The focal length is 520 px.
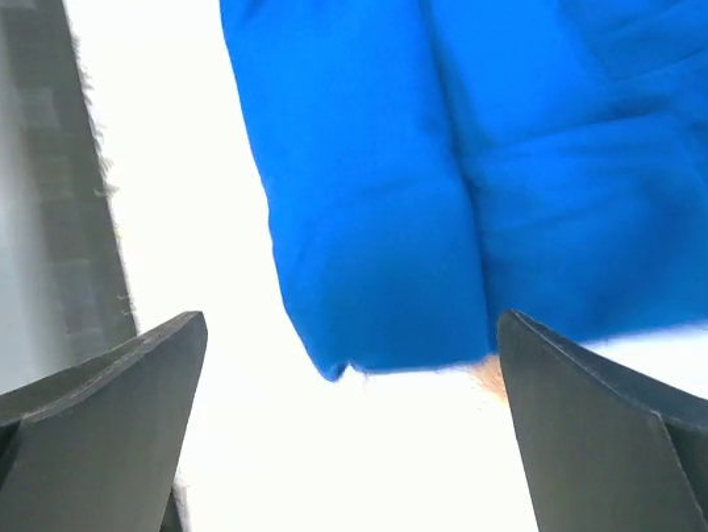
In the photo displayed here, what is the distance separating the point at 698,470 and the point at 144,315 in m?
0.32

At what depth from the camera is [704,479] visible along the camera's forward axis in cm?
6.1

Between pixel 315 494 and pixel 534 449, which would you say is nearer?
pixel 534 449

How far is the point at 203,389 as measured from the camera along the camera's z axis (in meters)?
0.31

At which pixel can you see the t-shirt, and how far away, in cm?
(487, 132), 19.3 cm

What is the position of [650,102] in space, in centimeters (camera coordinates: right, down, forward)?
(9.8, -5.4, 16.7)

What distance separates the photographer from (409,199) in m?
0.20

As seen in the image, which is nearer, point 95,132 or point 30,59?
point 95,132

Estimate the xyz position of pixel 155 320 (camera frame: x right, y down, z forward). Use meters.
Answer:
(-0.124, 0.034, 0.324)

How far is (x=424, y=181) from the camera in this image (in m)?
0.20

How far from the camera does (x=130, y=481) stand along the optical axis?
10.1 centimetres

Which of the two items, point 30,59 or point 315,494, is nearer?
point 315,494

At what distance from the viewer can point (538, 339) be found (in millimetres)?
118

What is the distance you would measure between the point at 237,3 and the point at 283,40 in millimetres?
26

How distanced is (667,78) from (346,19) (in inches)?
4.55

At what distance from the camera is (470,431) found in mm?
220

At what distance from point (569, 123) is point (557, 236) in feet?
0.13

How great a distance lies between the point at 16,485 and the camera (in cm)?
6.8
